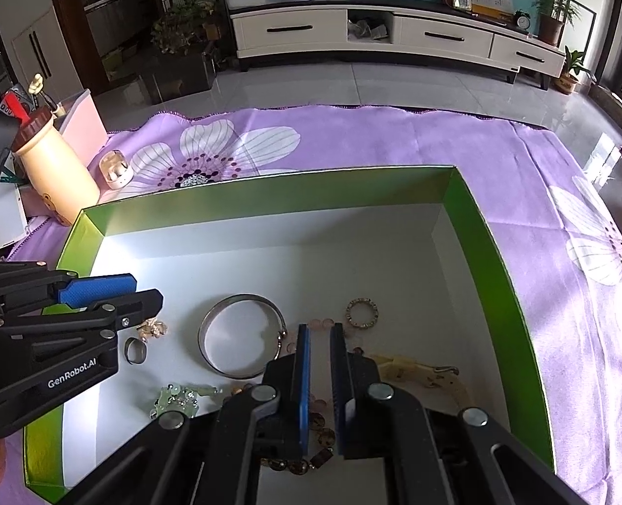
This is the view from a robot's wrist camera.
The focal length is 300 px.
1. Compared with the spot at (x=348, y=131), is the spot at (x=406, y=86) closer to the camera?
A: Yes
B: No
B: No
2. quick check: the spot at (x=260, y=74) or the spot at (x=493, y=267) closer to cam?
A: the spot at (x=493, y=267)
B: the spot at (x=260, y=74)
A: the spot at (x=493, y=267)
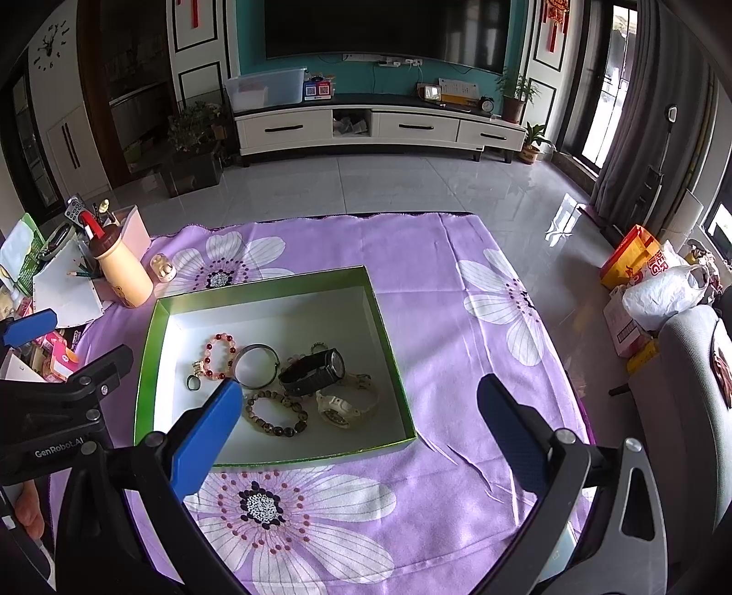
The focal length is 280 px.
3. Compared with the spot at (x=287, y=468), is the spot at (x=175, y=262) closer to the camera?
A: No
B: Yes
A: No
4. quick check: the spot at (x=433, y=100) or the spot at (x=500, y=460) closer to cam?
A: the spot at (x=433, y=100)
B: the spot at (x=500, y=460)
B: the spot at (x=500, y=460)
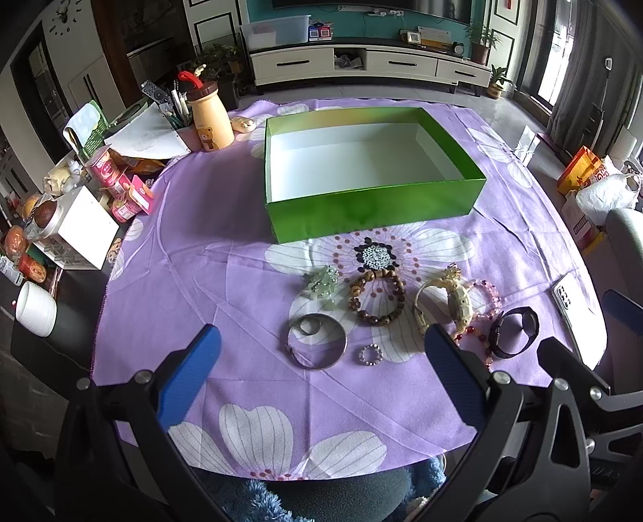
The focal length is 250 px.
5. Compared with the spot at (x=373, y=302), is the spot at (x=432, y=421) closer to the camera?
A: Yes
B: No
A: Yes
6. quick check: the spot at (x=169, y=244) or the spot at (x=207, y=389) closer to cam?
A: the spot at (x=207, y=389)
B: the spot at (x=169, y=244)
A: the spot at (x=207, y=389)
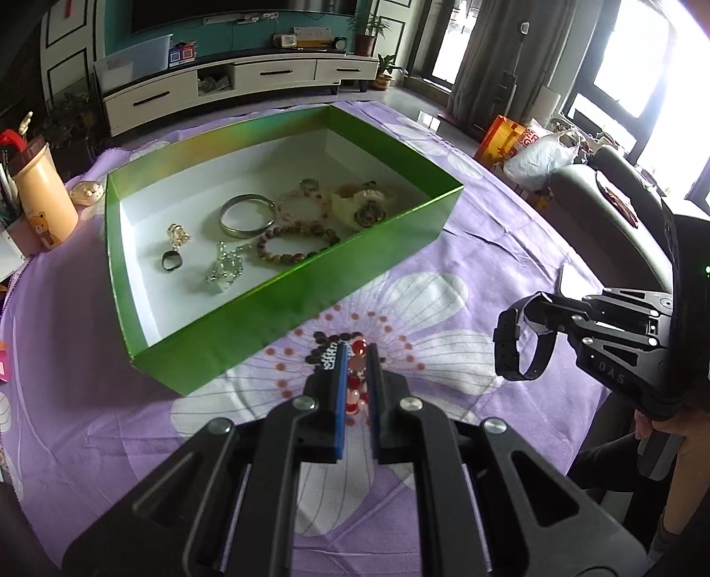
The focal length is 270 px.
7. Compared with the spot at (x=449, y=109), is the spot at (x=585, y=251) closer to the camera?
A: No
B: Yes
B: Yes
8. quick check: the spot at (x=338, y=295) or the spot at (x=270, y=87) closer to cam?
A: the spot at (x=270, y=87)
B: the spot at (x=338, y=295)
B: the spot at (x=338, y=295)
